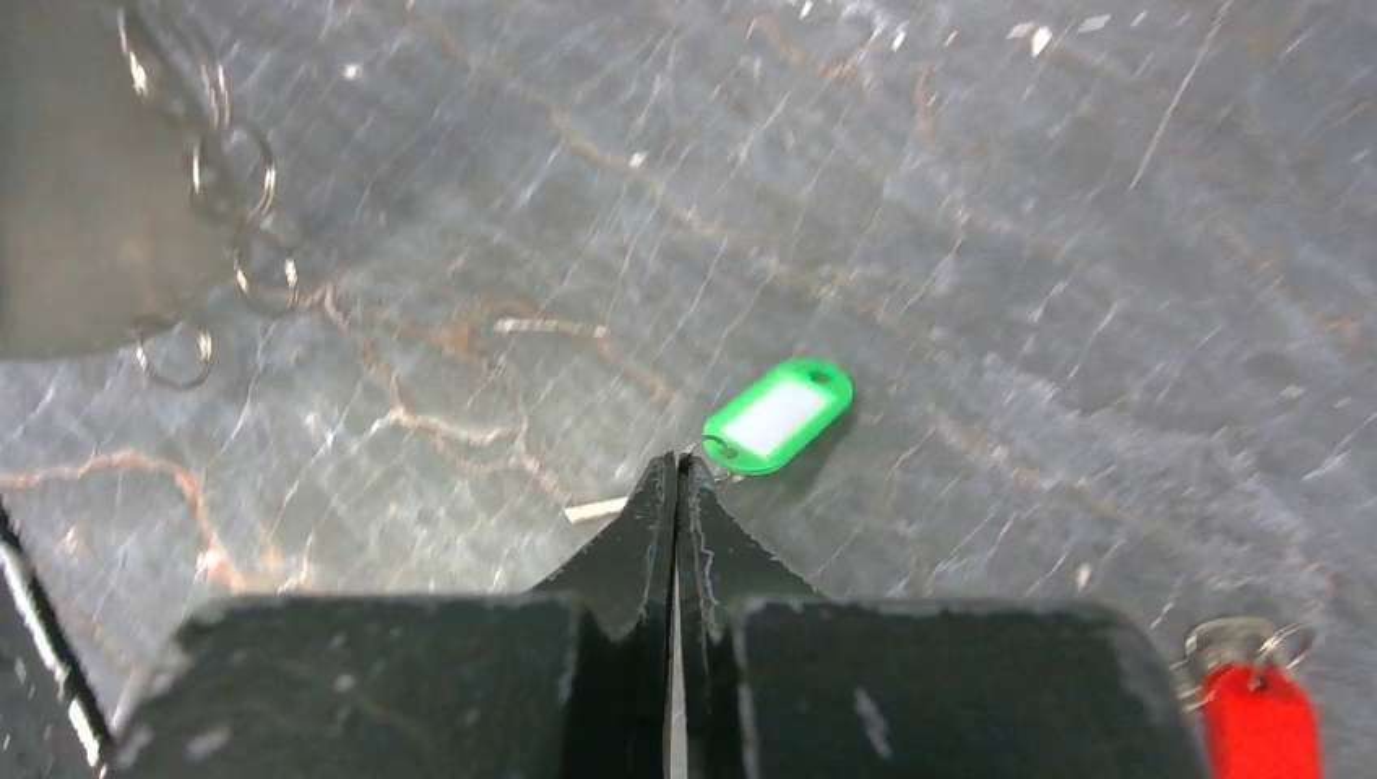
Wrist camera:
Estimate the green key located at (772, 421)'s real width, not how big it looks in the image. In cm, please.
2.0 cm
Could you work out the distance between the green key located at (772, 421) and the red key located at (1254, 705)?
(a) 32.8 cm
(b) 20.5 cm
(c) 12.8 cm
(c)
From where this photo was taken, how far away is the green key located at (772, 421)?
(a) 35.0 cm
(b) 17.5 cm
(b)
Figure out the length of the green key located at (772, 421).
(a) 6.4 cm
(b) 4.1 cm
(b)
